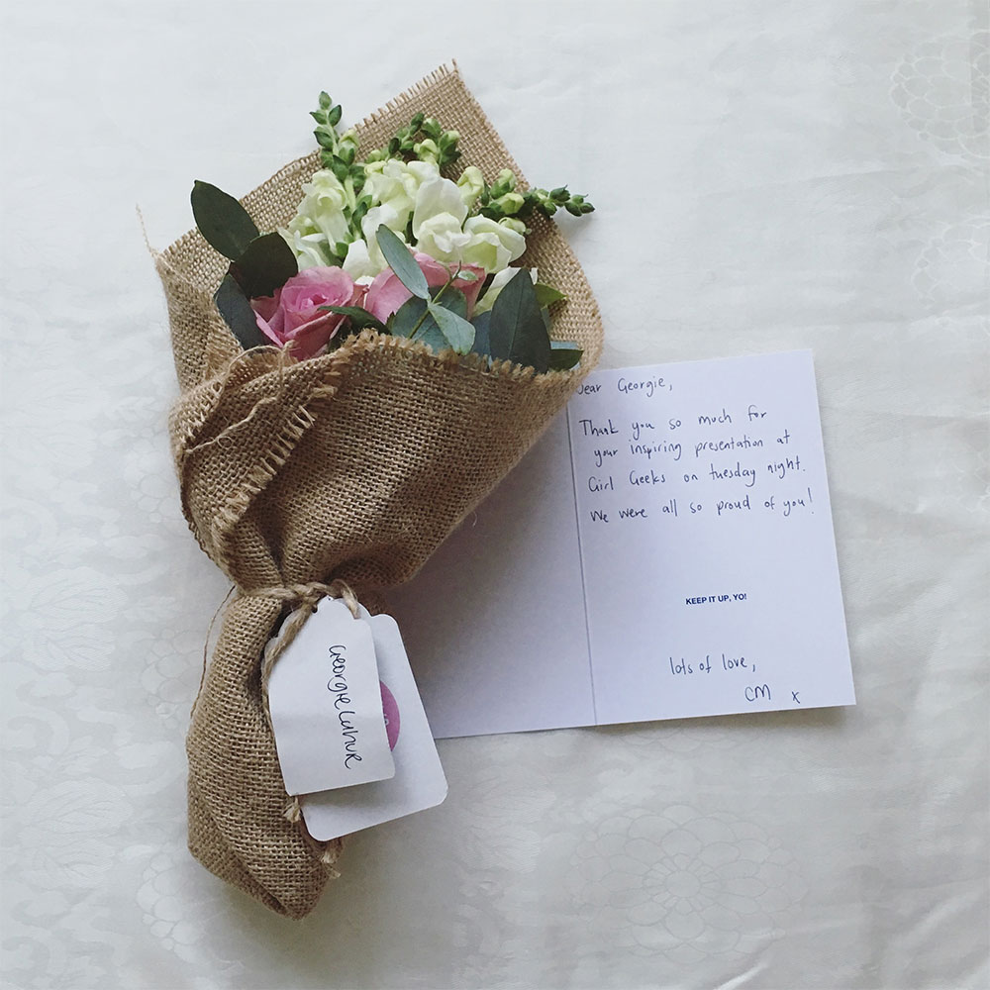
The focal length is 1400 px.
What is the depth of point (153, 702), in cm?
64.0
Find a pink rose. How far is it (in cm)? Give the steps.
Location: (435, 275)
Opposite edges: (365, 297), (484, 273)
Size in pixels = √((484 - 365)² + (297 - 273)²) = 121 px
Actual size ≈ 4.9 cm
Depth = focal length × actual size / size in pixels = 1400 × 4.9 / 121 = 56.7 cm
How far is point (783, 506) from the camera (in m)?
0.64
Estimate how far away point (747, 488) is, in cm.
64.2
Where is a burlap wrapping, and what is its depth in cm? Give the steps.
Location: (329, 484)
Opposite edges: (210, 864), (453, 68)
Size in pixels = √((453 - 210)² + (864 - 68)²) = 832 px
Actual size ≈ 34.3 cm
Depth = focal length × actual size / size in pixels = 1400 × 34.3 / 832 = 57.7 cm
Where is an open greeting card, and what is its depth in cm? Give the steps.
Location: (642, 561)
Opposite edges: (420, 688), (824, 458)
Size in pixels = √((824 - 420)² + (688 - 458)²) = 465 px
Actual size ≈ 21.2 cm
Depth = focal length × actual size / size in pixels = 1400 × 21.2 / 465 = 63.8 cm
